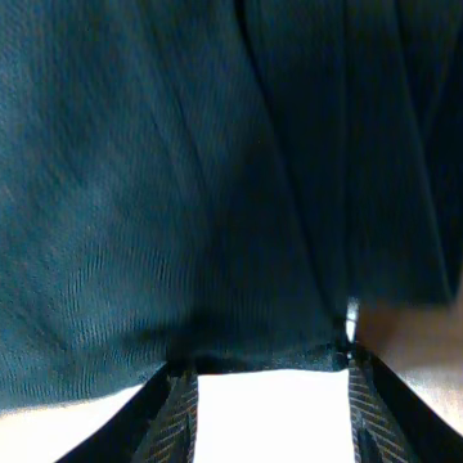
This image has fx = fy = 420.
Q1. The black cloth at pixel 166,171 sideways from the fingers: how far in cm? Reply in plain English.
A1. 2cm to the left, approximately.

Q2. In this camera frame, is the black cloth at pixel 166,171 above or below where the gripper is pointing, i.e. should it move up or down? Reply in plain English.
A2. That's a move up.

